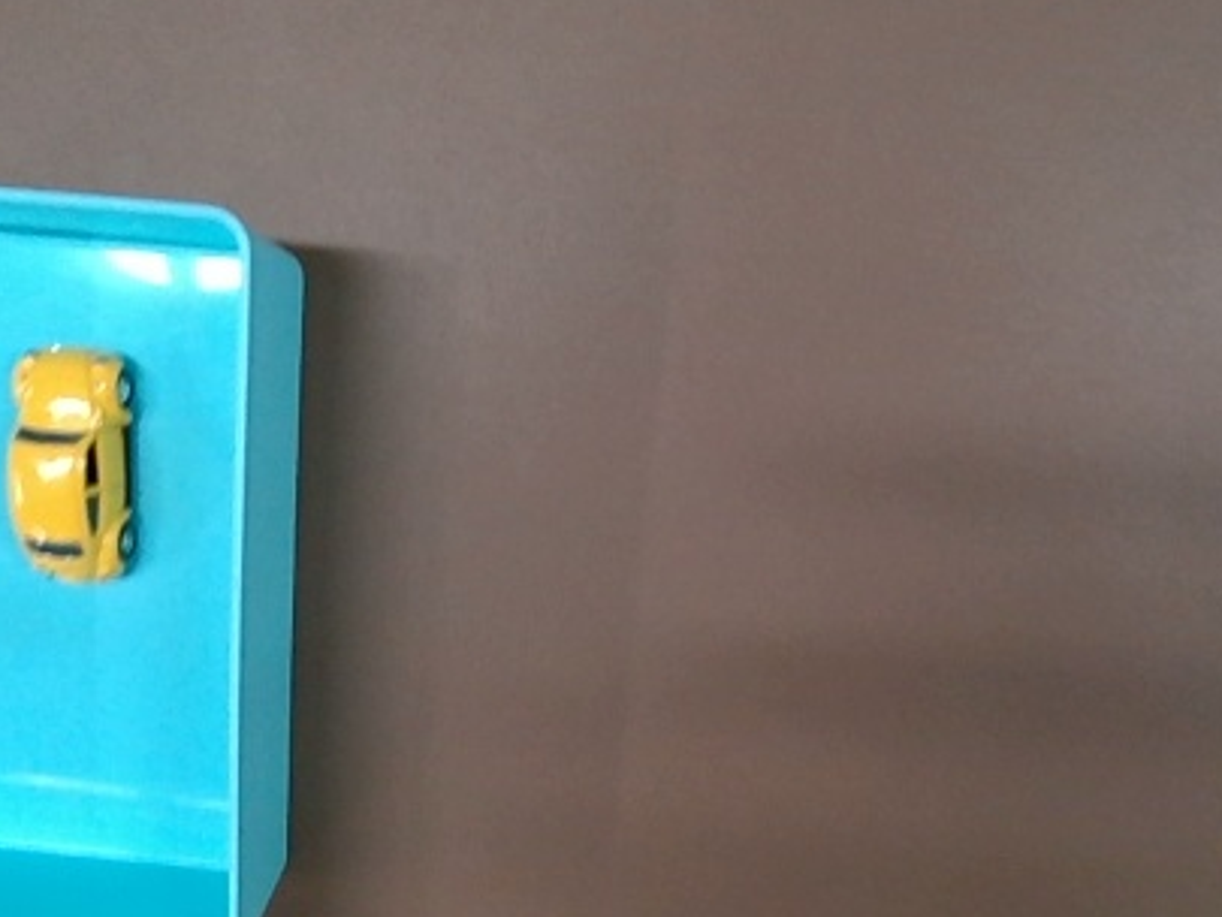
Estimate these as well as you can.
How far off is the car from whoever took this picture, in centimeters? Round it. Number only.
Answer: 51
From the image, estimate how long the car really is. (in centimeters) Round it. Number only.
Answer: 10
